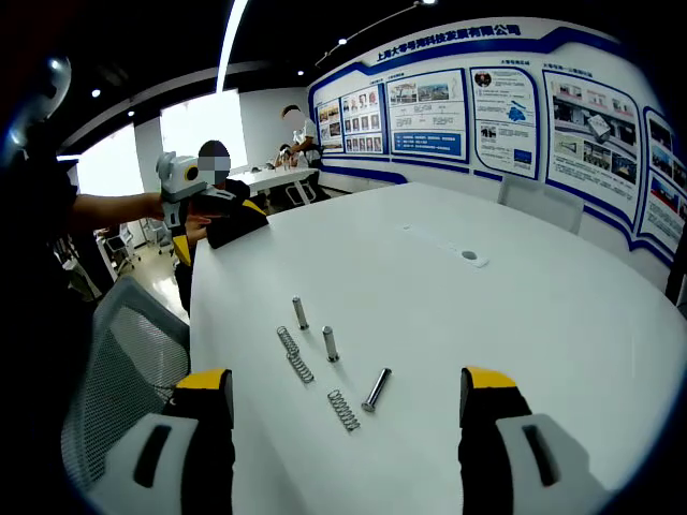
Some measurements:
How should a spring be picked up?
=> Gently, without crushing or stretching it.
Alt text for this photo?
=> Small metal pins and coil springs lie on a white table in a room with display panels on the wall.
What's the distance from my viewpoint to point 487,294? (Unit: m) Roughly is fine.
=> Point 487,294 is at a depth of 0.4 m.
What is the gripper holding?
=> The gripper in front is open and isn't holding anything.
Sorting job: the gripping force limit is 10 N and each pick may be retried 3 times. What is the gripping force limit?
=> The gripping force limit is 10 N.
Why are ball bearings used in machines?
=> They reduce friction between moving parts by letting them roll instead of slide.
